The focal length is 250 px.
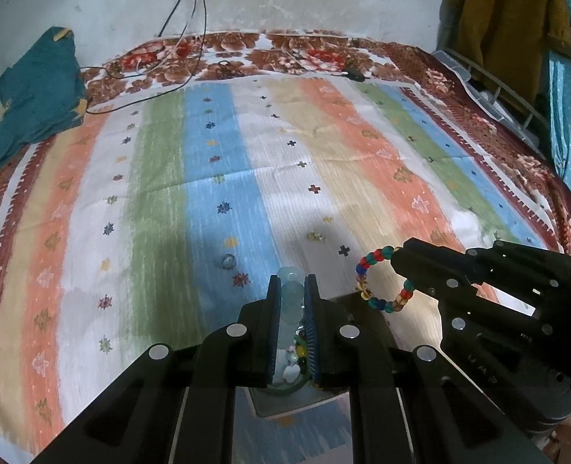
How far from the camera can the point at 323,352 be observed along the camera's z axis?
0.237 ft

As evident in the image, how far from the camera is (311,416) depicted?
8.00 inches

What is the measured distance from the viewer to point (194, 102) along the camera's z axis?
0.525m

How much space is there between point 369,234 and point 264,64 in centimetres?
66.1

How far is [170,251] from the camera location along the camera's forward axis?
0.308 m

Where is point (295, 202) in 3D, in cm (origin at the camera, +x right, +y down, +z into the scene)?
(1.5, -4.4, 37.4)

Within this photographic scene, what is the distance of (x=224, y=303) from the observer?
28.0cm

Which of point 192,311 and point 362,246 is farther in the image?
point 362,246

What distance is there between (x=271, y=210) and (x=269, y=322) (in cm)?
28.2

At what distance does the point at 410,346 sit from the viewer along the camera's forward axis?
254mm

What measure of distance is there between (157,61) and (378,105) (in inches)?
29.69

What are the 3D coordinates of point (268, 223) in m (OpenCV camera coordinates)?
(-0.023, -0.012, 0.351)

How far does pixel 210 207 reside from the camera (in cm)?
35.8

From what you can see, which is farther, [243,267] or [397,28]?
[397,28]

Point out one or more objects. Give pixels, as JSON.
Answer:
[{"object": "pale blue bead bracelet", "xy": [291, 300]}]

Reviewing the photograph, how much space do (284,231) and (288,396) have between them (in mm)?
212

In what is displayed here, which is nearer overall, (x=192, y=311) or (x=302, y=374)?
(x=302, y=374)

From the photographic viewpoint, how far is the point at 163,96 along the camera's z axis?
54.0 centimetres
